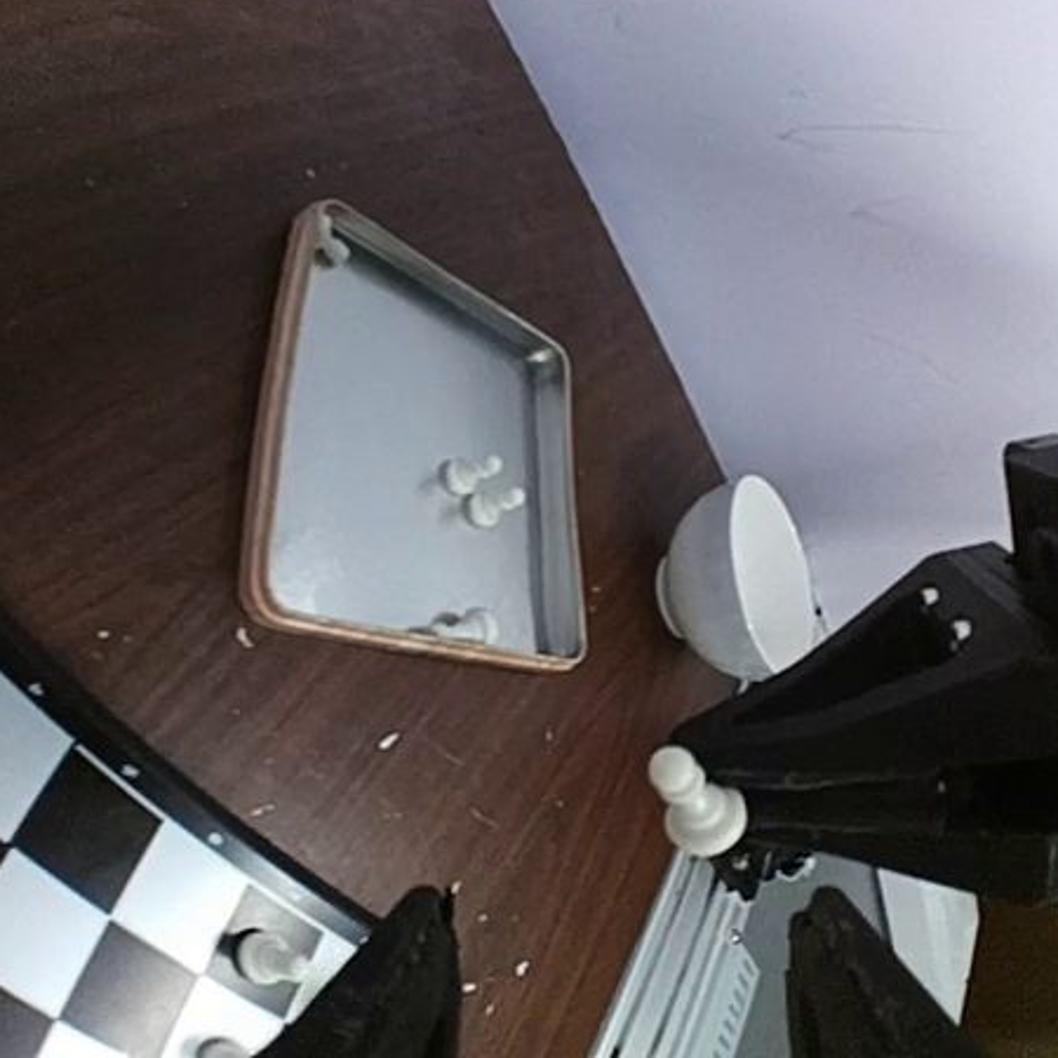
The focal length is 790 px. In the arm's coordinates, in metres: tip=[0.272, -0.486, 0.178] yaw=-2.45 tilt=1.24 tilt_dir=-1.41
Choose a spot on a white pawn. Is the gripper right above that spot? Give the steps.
White pawn: at (704, 817)
Where the gripper would land: (147, 881)
Offset right in the image ≈ 0.041 m
Offset up in the image ≈ 0.022 m
Image right, in the arm's axes = (cos(yaw), sin(yaw)) = (cos(-2.45), sin(-2.45)) = (-0.770, -0.638)
Image up, in the arm's axes = (-sin(yaw), cos(yaw)) = (0.638, -0.770)
Move = offset right * image right + offset up * image up = 0.041 * (-0.770, -0.638) + 0.022 * (0.638, -0.770) = (-0.018, -0.043) m
Goal = tip + move = (0.272, -0.486) + (-0.018, -0.043) = (0.254, -0.529) m
Length of the move = sqrt((-0.018)^2 + (-0.043)^2) = 0.047 m
Lined up (within 0.02 m)? 0.047 >= 0.02, so no
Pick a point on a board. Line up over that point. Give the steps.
Board: at (50, 894)
Where the gripper would land: (147, 881)
Offset right in the image ≈ -0.026 m
Offset up in the image ≈ -0.008 m
Image right, in the arm's axes = (cos(yaw), sin(yaw)) = (cos(-2.45), sin(-2.45)) = (-0.770, -0.638)
Image up, in the arm's axes = (-sin(yaw), cos(yaw)) = (0.638, -0.770)
Move = offset right * image right + offset up * image up = -0.026 * (-0.770, -0.638) + (-0.008) * (0.638, -0.770) = (0.015, 0.023) m
Goal = tip + move = (0.272, -0.486) + (0.015, 0.023) = (0.287, -0.463) m
Length of the move = sqrt(0.015^2 + 0.023^2) = 0.027 m
Lined up before the move (within 0.02 m)? 0.027 >= 0.02, so no
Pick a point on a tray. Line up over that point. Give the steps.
Tray: at (400, 375)
Where the gripper would land: (147, 881)
Offset right in the image ≈ 0.062 m
Offset up in the image ≈ 0.213 m
Image right, in the arm's axes = (cos(yaw), sin(yaw)) = (cos(-2.45), sin(-2.45)) = (-0.770, -0.638)
Image up, in the arm's axes = (-sin(yaw), cos(yaw)) = (0.638, -0.770)
Move = offset right * image right + offset up * image up = 0.062 * (-0.770, -0.638) + 0.213 * (0.638, -0.770) = (0.088, -0.204) m
Goal = tip + move = (0.272, -0.486) + (0.088, -0.204) = (0.360, -0.690) m
Length of the move = sqrt(0.088^2 + (-0.204)^2) = 0.222 m
Lined up before the move (within 0.02 m)? 0.222 >= 0.02, so no
